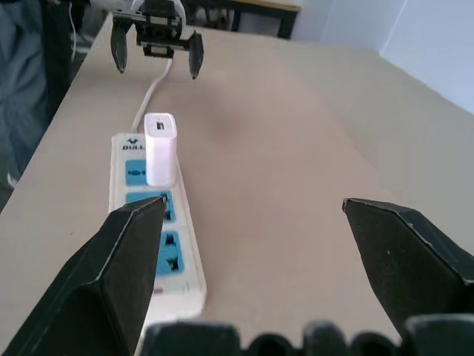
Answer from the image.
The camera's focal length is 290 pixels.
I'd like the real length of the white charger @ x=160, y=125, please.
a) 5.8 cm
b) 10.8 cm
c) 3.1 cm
a
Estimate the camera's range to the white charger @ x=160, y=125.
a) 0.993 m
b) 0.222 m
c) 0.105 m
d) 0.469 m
b
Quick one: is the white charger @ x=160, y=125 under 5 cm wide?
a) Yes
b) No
a
